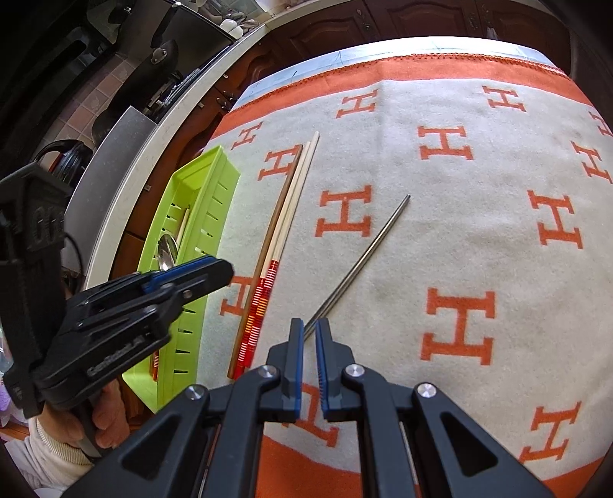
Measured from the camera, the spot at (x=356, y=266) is 0.158m away.
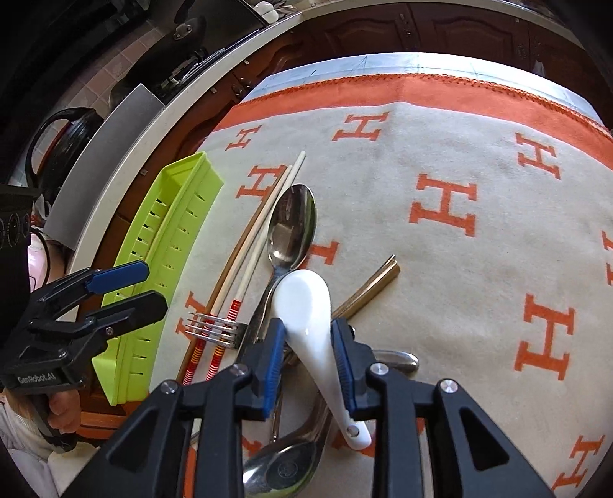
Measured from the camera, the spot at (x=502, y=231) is 0.110m away.
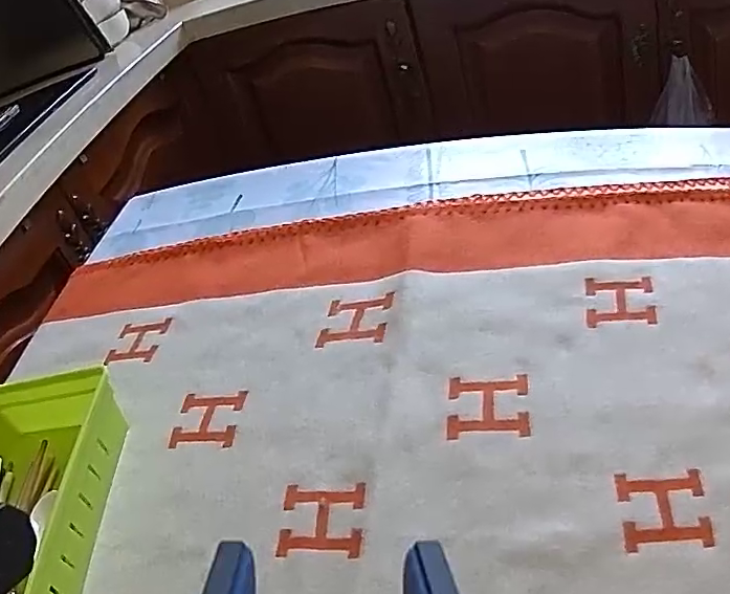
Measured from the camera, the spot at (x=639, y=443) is 0.306m away.
